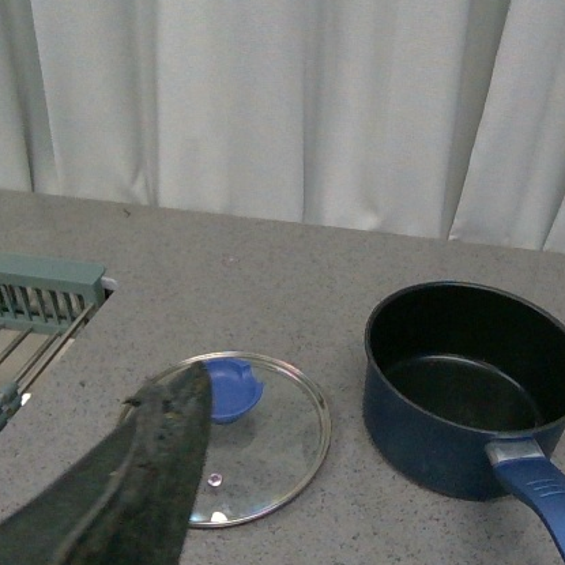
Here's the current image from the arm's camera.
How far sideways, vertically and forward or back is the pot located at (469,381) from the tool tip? right: 0.109 m; down: 0.255 m; forward: 0.299 m
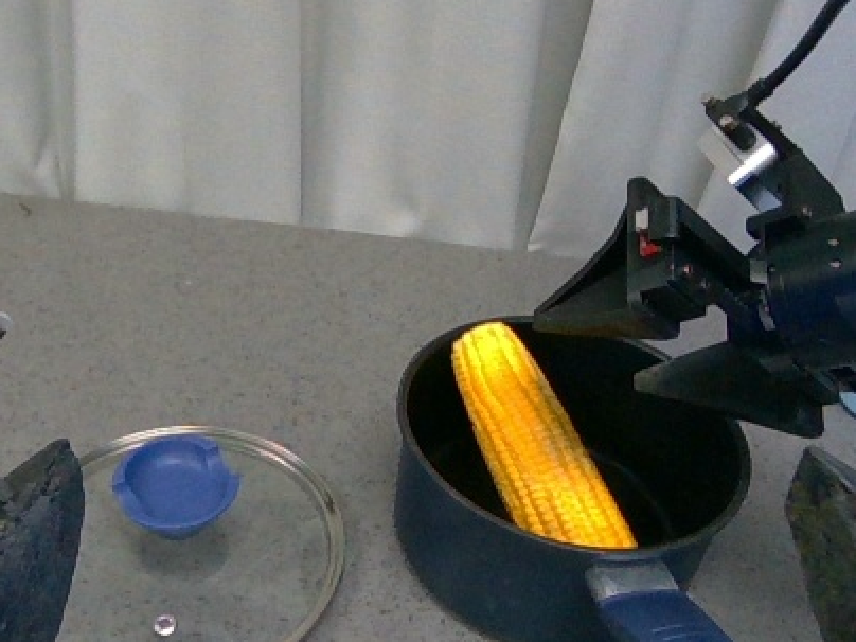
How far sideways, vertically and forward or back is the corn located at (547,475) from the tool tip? right: 0.082 m; down: 0.193 m; forward: 0.225 m
